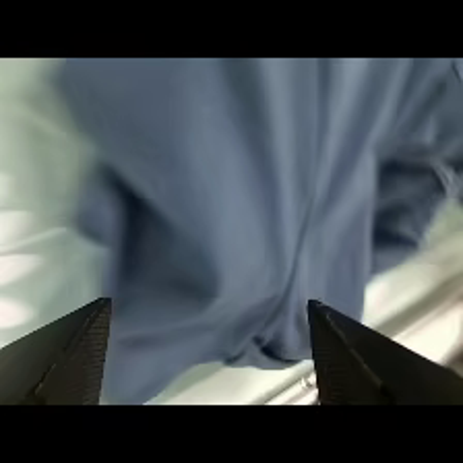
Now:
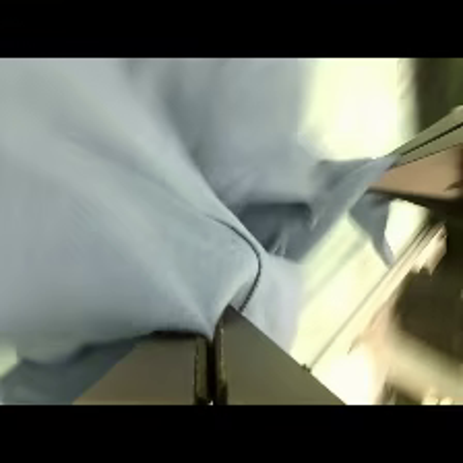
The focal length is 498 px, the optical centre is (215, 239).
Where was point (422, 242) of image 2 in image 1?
out of view
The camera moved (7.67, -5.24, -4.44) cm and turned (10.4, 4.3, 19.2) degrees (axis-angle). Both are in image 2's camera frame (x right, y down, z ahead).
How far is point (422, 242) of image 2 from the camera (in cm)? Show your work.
Match in image 1: out of view, so can't triangulate
Depth ≈ 63.5 cm
